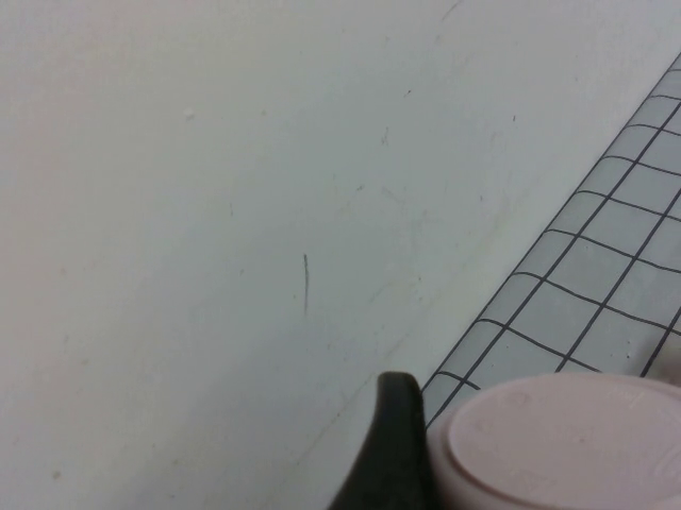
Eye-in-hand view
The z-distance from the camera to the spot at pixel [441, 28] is 12 inches.
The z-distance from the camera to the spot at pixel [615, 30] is 18 inches.
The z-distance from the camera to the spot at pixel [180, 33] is 8 inches.
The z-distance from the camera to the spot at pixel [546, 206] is 18 inches.
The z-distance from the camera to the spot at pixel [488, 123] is 14 inches.
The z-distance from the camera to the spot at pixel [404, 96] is 12 inches.
